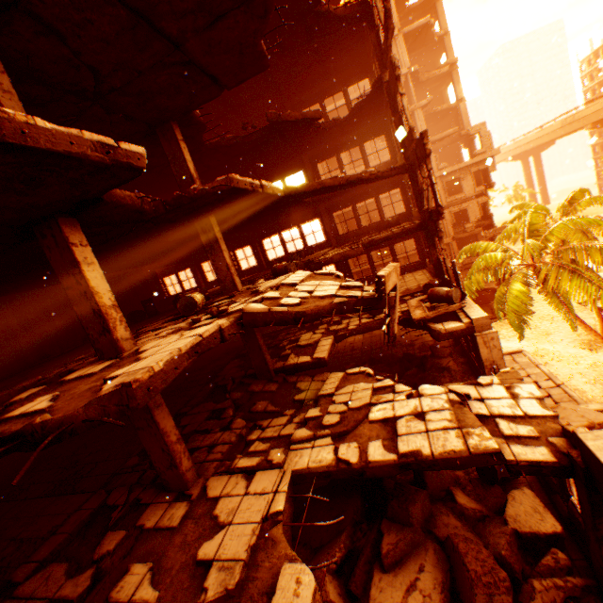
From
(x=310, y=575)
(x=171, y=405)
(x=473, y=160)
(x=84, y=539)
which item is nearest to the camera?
(x=310, y=575)

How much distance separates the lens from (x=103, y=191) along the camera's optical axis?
4.91 m

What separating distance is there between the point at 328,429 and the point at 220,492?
8.05 ft

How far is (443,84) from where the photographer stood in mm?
32688

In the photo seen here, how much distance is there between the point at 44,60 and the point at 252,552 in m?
9.29

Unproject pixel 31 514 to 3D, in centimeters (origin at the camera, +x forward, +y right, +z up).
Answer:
(723, -648, -512)

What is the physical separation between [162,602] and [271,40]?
16.4 m

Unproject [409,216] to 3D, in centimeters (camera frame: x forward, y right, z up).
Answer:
(1756, 628, 497)

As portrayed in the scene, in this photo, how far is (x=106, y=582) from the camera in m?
4.79

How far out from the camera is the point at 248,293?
913 cm

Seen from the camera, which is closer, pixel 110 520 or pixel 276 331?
pixel 110 520

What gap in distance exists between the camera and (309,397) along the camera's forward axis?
930 centimetres

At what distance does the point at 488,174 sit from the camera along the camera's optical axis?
29031mm

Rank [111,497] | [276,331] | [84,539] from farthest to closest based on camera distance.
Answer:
[276,331] → [111,497] → [84,539]

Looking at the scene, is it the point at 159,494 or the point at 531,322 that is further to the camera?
the point at 531,322

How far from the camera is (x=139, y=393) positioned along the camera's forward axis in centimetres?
349

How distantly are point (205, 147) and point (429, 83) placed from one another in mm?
29813

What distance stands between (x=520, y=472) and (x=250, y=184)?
8710mm

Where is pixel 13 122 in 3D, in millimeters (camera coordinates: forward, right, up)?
(3020, -2883, 1798)

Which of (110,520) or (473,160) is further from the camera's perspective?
(473,160)

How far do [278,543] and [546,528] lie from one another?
16.5 feet

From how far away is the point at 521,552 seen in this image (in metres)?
5.50

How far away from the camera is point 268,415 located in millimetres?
8828
